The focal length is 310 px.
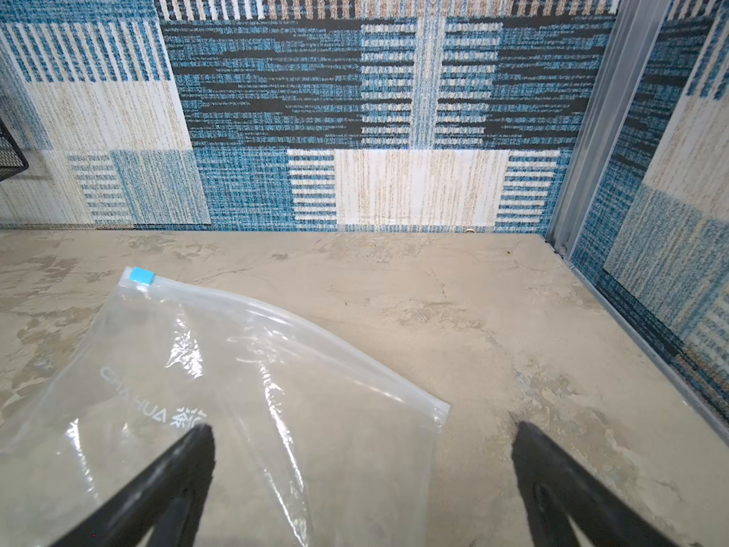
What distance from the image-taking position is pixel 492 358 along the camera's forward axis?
274mm

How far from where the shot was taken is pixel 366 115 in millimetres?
426

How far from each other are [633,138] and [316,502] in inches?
18.95

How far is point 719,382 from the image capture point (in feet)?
0.905

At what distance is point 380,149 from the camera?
448 mm

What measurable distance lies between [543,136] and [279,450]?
0.475 metres

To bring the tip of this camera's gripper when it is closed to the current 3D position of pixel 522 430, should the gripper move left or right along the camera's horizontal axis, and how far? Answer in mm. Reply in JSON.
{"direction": "right", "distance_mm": 49}

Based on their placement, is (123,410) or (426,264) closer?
(123,410)

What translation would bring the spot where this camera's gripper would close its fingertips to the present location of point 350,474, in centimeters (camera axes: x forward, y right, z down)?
(10.5, -0.8, 7.2)

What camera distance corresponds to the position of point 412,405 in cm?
23.8

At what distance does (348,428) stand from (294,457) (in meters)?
0.040

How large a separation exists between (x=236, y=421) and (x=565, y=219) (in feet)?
1.593

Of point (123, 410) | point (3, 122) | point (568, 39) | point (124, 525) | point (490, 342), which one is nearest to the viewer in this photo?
point (124, 525)

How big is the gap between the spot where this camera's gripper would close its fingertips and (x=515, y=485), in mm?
158

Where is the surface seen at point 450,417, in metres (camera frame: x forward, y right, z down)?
(0.231, 0.064, 0.100)

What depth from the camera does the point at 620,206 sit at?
38.6cm

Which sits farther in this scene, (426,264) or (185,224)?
(185,224)

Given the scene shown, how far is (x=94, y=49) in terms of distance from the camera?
1.301ft

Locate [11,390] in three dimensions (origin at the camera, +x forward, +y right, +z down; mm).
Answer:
(249, -284, 88)

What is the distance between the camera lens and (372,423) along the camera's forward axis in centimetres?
22.7

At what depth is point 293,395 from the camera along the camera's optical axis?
246 mm

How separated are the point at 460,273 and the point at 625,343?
0.546 feet

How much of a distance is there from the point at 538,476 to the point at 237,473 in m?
0.188

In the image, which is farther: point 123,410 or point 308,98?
point 308,98

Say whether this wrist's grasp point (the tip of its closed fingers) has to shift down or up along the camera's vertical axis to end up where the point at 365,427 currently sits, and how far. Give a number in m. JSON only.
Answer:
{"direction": "down", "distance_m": 0.055}

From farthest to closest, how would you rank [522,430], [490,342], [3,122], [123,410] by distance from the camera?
[3,122] > [490,342] > [123,410] > [522,430]

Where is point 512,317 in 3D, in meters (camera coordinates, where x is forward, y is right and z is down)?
(0.316, 0.152, 0.042)
